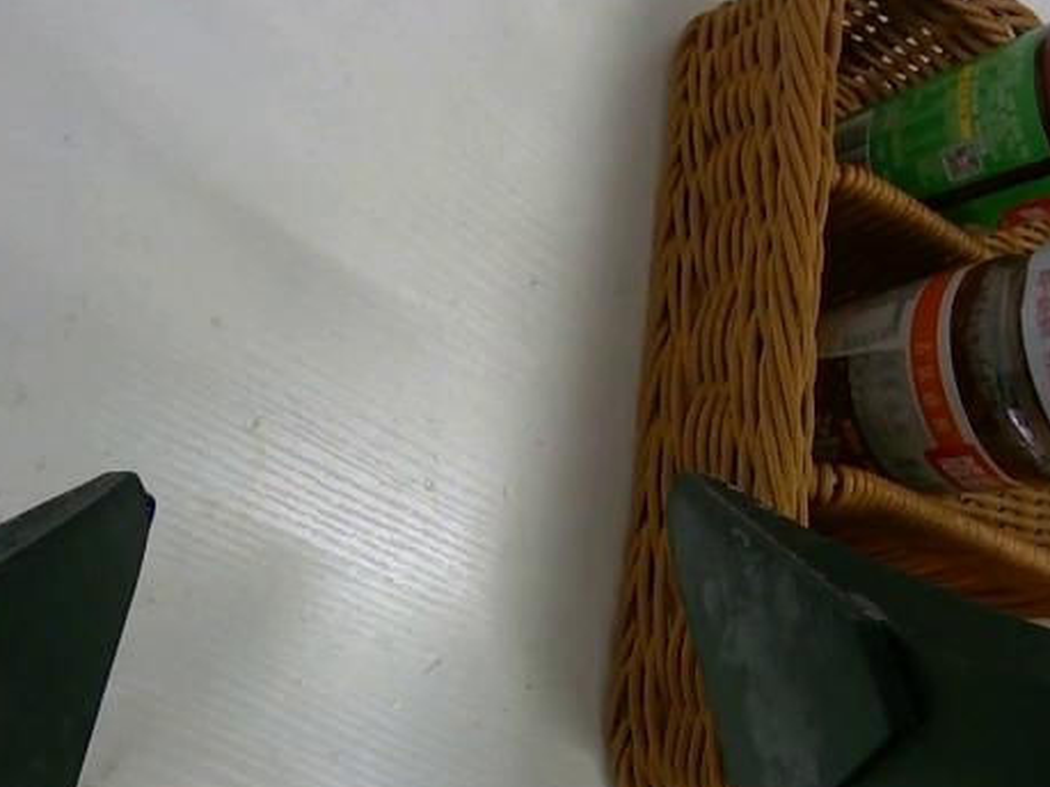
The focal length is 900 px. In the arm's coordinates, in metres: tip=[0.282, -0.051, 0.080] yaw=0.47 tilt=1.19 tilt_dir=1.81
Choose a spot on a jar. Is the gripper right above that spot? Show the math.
Jar: pixel (1009, 371)
Going straight down, the gripper lands at: (263, 528)
Offset right in the picture ~ 0.153 m
Offset up in the picture ~ 0.036 m
Picture right, in the arm's axes = (cos(yaw), sin(yaw)) = (cos(0.47), sin(0.47)) = (0.892, 0.453)
Picture up, in the arm's axes = (-sin(yaw), cos(yaw)) = (-0.453, 0.892)
Move = offset right * picture right + offset up * picture up = 0.153 * (0.892, 0.453) + 0.036 * (-0.453, 0.892) = (0.120, 0.101) m
Goal = tip + move = (0.282, -0.051) + (0.120, 0.101) = (0.402, 0.050) m
Distance to move = sqrt(0.120**2 + 0.101**2) = 0.157 m
Lined up (within 0.02 m)? 0.157 >= 0.02, so no
